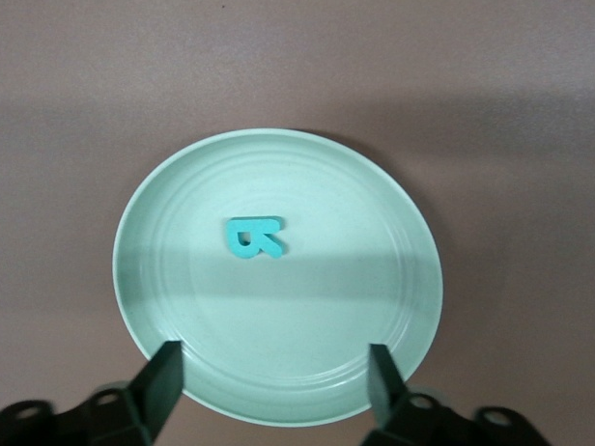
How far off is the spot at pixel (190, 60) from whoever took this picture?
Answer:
0.213 m from the camera.
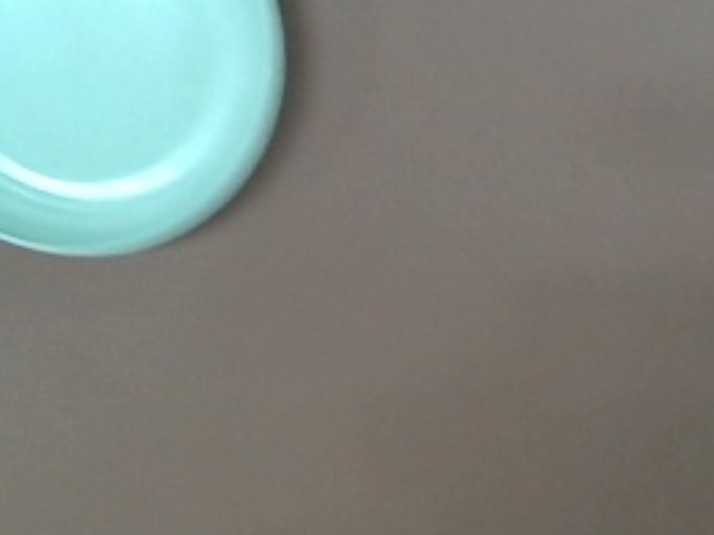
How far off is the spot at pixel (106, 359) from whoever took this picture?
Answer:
0.577 m from the camera.
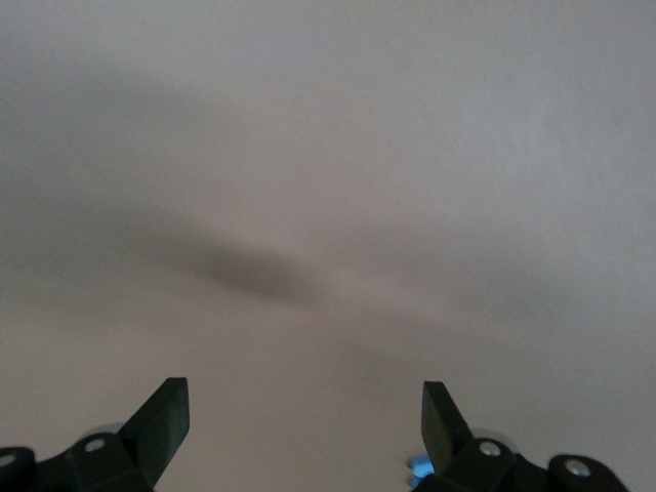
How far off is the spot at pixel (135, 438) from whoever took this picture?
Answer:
0.114 m from the camera.
